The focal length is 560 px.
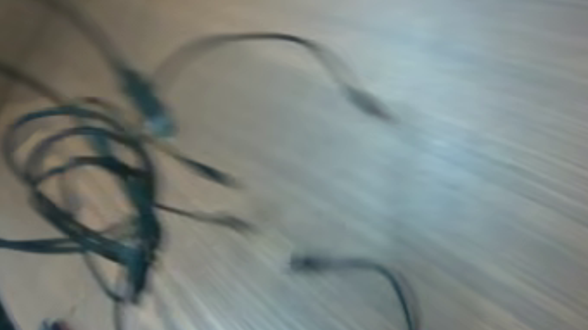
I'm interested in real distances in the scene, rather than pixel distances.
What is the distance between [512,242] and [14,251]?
0.622m

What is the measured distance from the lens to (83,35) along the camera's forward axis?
0.750m

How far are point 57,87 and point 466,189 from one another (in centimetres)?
59.8

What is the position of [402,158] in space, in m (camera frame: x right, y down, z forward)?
(0.076, -0.005, 0.395)

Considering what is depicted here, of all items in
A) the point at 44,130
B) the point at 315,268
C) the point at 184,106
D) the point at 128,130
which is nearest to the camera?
the point at 315,268

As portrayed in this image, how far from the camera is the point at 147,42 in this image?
2.121 feet

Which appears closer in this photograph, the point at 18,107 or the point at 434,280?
the point at 434,280

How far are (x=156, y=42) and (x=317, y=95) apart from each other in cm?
25.8

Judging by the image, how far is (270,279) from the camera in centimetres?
43.8

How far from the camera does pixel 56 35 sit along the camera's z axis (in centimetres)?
80.7

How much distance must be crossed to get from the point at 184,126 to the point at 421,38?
25.5 cm

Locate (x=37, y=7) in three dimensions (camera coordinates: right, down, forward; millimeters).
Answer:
(-385, -236, 841)

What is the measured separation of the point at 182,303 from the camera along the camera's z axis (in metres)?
0.490

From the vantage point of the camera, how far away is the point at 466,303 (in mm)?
339

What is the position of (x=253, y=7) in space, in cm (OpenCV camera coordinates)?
(-3.9, -15.1, 54.4)

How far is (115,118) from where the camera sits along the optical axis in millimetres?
645

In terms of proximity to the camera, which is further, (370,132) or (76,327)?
(76,327)

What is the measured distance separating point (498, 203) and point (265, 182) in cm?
19.5

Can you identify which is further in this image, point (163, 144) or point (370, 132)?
point (163, 144)

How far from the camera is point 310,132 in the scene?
45.5cm

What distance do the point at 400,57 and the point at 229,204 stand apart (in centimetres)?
19.0

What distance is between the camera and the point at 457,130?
375 mm

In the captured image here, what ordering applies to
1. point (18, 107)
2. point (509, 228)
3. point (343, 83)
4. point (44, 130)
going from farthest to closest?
point (18, 107)
point (44, 130)
point (343, 83)
point (509, 228)
